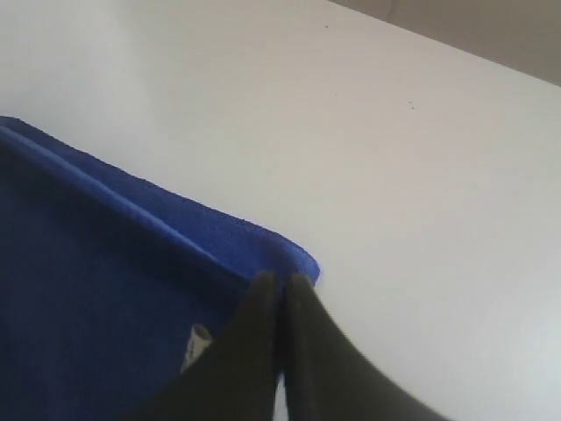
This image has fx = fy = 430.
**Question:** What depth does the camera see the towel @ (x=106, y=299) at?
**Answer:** 24.0 cm

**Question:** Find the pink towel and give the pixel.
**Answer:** No pink towel in view, so I can't say.

